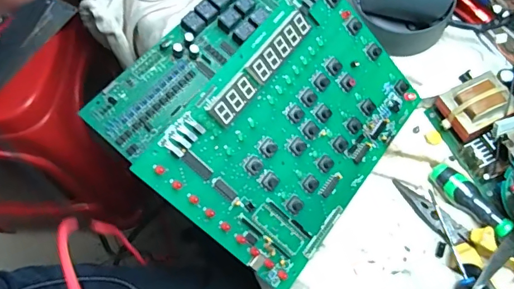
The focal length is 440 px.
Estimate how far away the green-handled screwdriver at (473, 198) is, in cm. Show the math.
Opposite edges: (432, 168), (511, 231)
Physical size parallel to the image plane ≈ 8.8 cm
Size in pixels = √((511 − 432)² + (231 − 168)²) = 101 px
Distance from the camera = focal length × physical size ÷ size in pixels = 440 × 8.8 ÷ 101 = 38.3 cm
